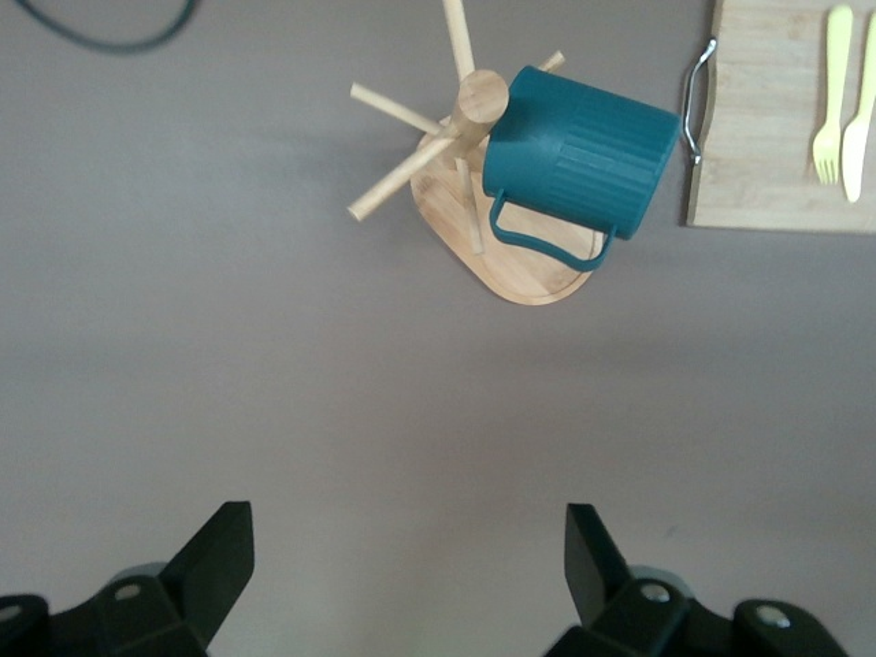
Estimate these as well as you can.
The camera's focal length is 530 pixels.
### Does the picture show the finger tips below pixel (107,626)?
no

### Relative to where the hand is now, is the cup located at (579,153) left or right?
right

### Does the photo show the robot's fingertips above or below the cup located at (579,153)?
below

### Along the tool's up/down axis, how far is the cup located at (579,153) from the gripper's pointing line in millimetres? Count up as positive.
149

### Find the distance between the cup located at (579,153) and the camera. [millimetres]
288

